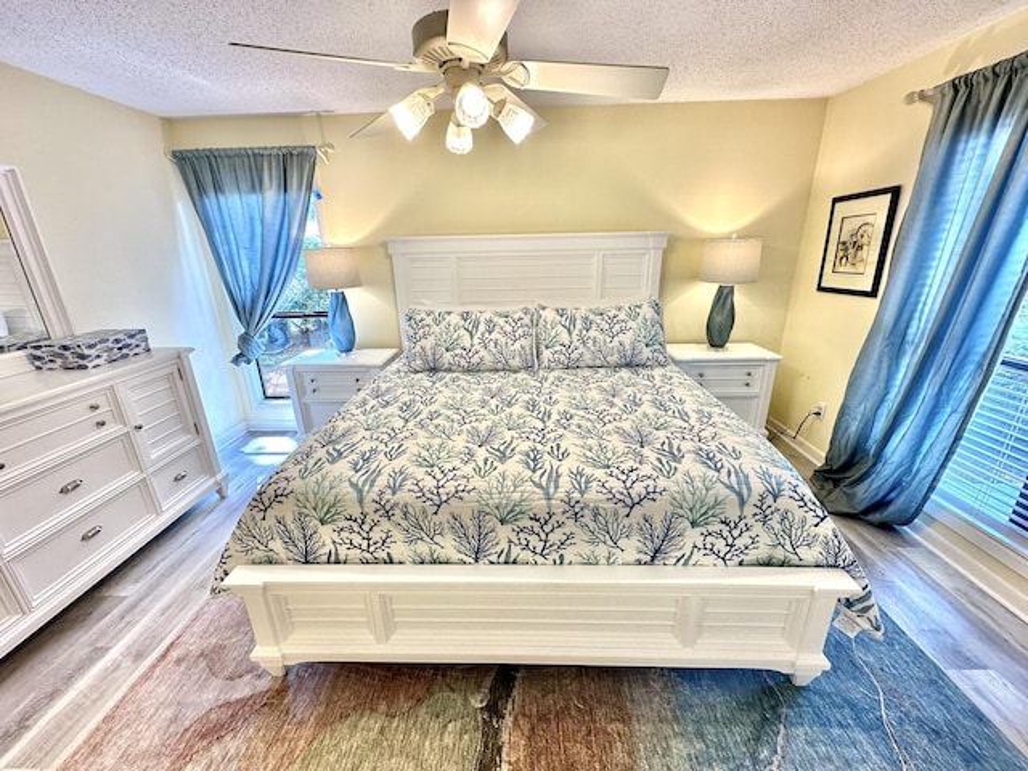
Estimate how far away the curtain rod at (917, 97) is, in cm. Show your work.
Opposite edges: (903, 97), (934, 97)
True span ~ 13.8 cm
Span in the image = 934 - 903 = 31 px
Focal length ~ 410 px
Depth = focal length * true span / span in the image = 410 * 13.8 / 31 = 182.5 cm
